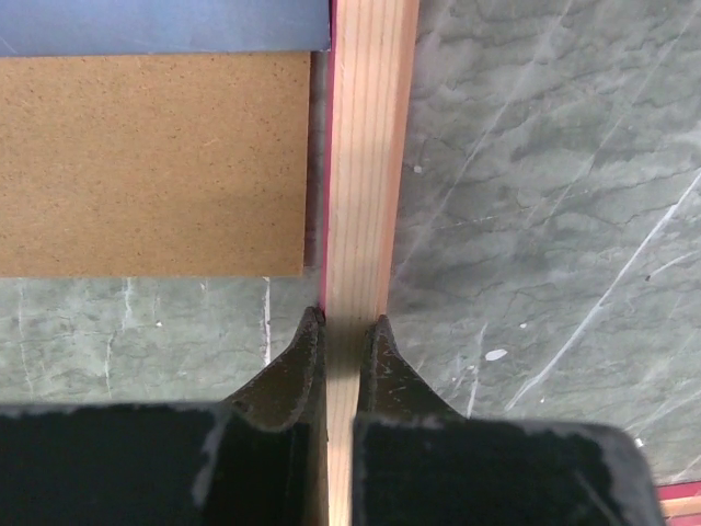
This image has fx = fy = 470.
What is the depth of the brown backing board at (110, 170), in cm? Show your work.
Physical span ≈ 5.7 cm
Edges: (110, 57), (110, 275)
Span in pixels = 275 - 57 = 218 px
Depth = focal length · physical span / span in pixels = 470 · 5.7 / 218 = 12.3 cm
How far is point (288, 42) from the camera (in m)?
0.110
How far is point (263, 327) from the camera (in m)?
0.155
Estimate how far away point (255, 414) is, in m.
0.073
